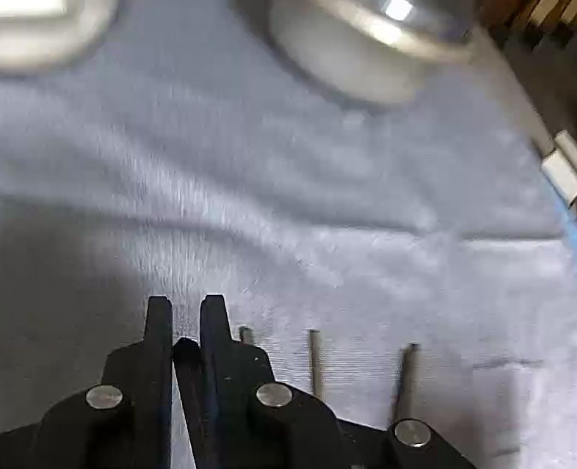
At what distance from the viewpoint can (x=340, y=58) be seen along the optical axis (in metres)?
0.359

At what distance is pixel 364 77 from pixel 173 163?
19.5 centimetres

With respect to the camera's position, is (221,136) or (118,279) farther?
(221,136)

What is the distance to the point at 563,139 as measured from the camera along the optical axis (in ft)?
5.573

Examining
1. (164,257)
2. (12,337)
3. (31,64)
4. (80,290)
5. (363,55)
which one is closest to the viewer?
(12,337)

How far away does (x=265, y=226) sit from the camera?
0.943 ft

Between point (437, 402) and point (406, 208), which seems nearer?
point (437, 402)

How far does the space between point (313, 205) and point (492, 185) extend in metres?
0.234

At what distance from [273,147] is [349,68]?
4.28 inches

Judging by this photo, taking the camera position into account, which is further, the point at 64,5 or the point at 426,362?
the point at 426,362

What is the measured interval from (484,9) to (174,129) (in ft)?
10.602

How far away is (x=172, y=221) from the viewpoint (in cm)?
26.1

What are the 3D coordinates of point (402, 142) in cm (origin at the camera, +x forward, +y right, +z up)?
(40.2, 10.8, 8.1)

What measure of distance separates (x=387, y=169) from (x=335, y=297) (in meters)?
0.138

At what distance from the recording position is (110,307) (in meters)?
0.218

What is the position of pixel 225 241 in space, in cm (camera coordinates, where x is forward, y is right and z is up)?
(26.9, -3.8, -0.4)

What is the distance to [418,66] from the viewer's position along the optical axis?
37.9cm

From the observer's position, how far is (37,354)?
7.44 inches

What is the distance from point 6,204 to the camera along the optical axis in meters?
0.218

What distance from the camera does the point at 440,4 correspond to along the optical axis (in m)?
0.360

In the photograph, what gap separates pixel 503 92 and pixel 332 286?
237.5 centimetres

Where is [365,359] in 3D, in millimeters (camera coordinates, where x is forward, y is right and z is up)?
(269, 50, -76)

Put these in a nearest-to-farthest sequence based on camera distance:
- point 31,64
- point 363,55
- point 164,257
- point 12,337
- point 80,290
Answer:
point 12,337, point 80,290, point 164,257, point 31,64, point 363,55
